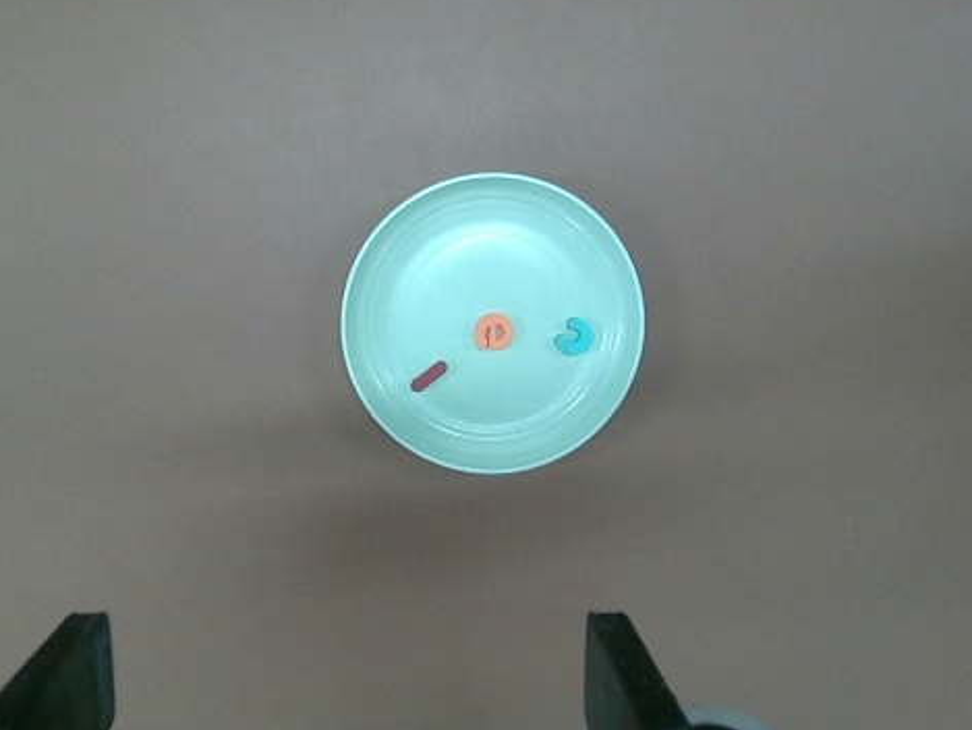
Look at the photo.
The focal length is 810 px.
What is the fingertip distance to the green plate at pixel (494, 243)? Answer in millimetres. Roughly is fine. 396
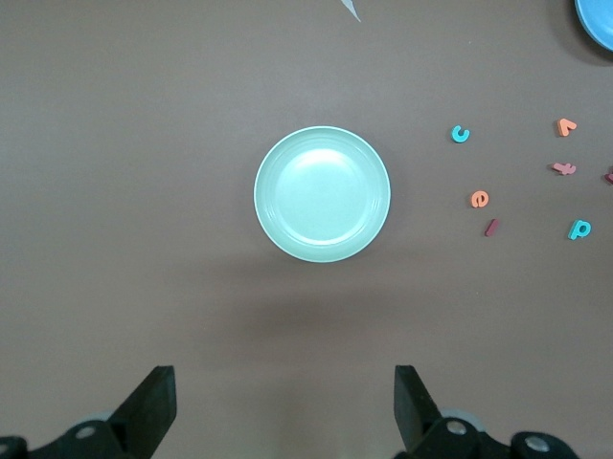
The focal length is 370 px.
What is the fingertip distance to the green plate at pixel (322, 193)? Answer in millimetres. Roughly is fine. 408
